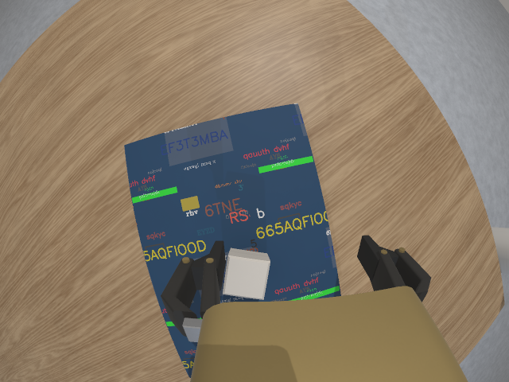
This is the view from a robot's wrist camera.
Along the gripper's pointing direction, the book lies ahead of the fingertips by 3.9 cm.
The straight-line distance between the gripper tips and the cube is 3.8 cm.
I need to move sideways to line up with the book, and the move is 4.4 cm left.
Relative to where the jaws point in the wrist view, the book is 1.9 cm up.
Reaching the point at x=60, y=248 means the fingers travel 27.3 cm left, 4.8 cm down and 3.8 cm forward.
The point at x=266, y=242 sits 3.4 cm from the gripper's fingertips.
